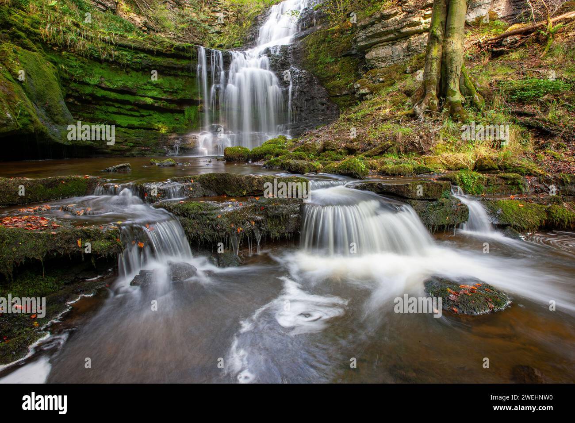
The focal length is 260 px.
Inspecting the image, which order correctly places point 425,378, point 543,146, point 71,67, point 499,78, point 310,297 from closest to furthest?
point 425,378 < point 310,297 < point 543,146 < point 499,78 < point 71,67

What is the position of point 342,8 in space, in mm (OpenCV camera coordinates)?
(3592, -13256, 17016)

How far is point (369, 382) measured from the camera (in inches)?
89.8

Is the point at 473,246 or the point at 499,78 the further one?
the point at 499,78

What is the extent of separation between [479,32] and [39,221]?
18.4m

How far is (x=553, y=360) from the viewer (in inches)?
95.5

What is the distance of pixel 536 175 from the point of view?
6.49m

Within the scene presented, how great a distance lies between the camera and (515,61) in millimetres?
11086

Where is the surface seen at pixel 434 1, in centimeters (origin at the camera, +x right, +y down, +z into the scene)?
(557, -795, 988)

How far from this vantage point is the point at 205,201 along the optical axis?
487 centimetres

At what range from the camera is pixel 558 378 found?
2.23 meters

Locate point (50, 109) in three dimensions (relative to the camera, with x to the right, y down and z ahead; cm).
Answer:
(-958, -413, 1053)

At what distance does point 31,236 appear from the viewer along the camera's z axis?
314 centimetres

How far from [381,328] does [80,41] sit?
18163 mm

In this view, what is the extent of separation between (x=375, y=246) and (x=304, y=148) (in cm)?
648

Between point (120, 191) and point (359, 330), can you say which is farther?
point (120, 191)

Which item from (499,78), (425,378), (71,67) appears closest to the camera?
(425,378)

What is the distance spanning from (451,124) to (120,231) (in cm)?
995

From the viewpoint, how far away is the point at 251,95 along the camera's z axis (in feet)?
56.5

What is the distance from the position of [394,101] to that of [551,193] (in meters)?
7.56

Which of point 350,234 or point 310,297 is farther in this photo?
point 350,234

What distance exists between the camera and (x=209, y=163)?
1117 centimetres

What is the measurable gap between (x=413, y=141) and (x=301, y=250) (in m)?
6.40
